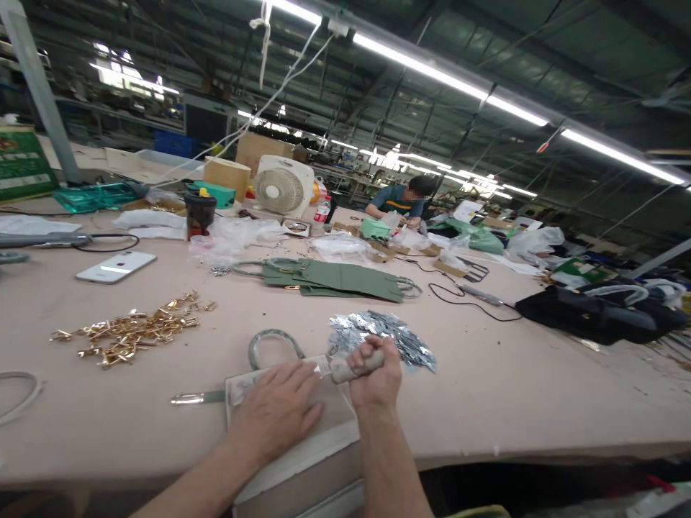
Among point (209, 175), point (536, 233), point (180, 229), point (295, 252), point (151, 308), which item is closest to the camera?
point (151, 308)

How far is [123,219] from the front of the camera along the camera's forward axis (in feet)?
2.12

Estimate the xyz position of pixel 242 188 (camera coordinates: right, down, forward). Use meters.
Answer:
(-0.555, -0.502, 1.177)

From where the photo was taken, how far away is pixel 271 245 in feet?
2.82

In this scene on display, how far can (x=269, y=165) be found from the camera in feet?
3.46

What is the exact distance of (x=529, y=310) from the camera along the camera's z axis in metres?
1.04

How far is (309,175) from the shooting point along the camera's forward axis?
40.95 inches

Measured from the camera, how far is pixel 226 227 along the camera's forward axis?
732mm

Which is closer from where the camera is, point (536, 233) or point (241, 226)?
point (241, 226)

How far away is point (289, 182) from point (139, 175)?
2.536 feet

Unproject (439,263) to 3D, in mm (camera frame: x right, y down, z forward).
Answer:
(492, 34, 1208)

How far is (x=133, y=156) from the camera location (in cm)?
116.5

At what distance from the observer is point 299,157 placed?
439.9cm

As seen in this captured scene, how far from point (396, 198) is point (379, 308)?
1.67 meters

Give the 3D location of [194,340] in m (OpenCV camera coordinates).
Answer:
(-0.285, 0.205, 0.413)

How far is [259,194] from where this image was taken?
1.14 meters

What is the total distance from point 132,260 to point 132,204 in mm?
467

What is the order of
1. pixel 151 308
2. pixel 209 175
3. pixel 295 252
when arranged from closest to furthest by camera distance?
pixel 151 308
pixel 295 252
pixel 209 175

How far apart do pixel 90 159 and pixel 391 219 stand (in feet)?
4.87

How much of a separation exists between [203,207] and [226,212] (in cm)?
38.6

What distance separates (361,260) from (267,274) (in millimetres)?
417

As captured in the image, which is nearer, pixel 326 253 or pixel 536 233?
pixel 326 253

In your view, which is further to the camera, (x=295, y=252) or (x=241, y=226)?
(x=295, y=252)
